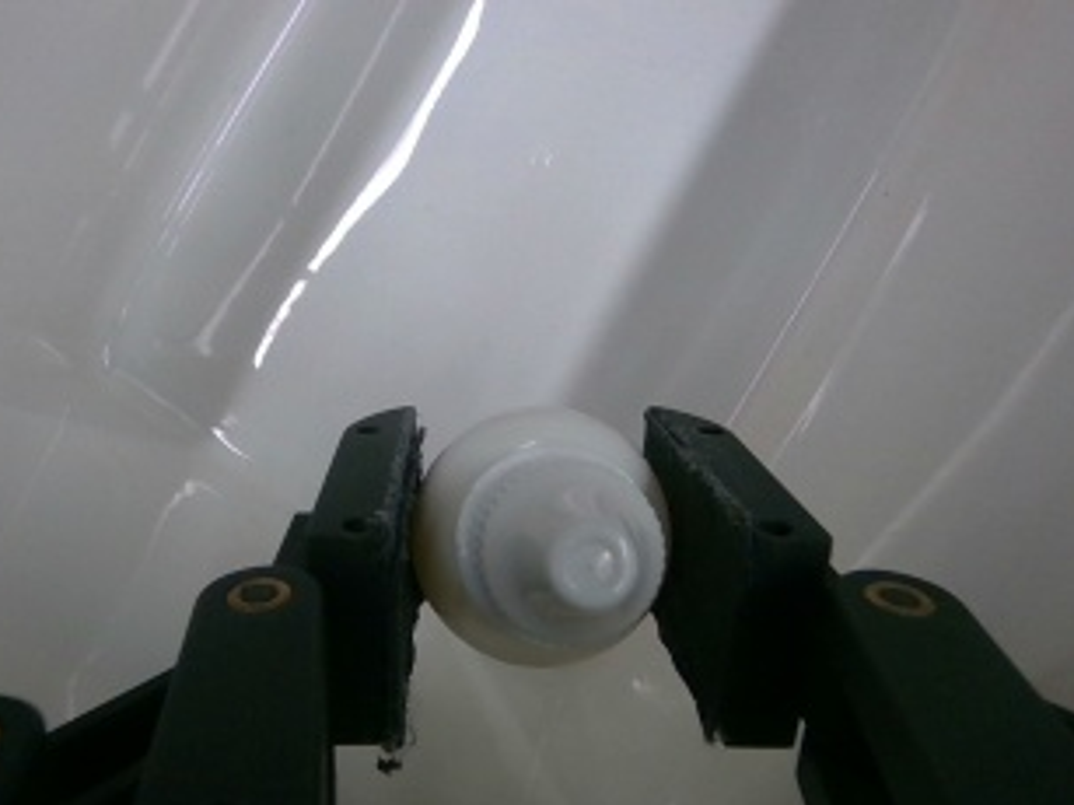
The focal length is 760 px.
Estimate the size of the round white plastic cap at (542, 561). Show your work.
Actual size ≈ 3.0 cm
Edge pixels: (542, 411), (542, 666)
Apparent size = 666 − 411 = 255 px
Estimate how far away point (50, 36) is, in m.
0.204
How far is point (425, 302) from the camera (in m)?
0.196
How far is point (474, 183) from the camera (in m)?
0.196
